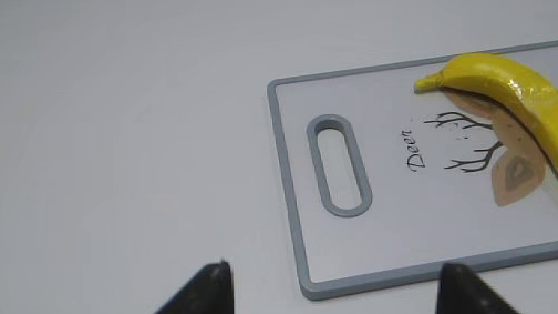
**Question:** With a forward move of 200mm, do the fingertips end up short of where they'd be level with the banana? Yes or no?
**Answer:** Yes

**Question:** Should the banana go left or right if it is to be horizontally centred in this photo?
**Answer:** left

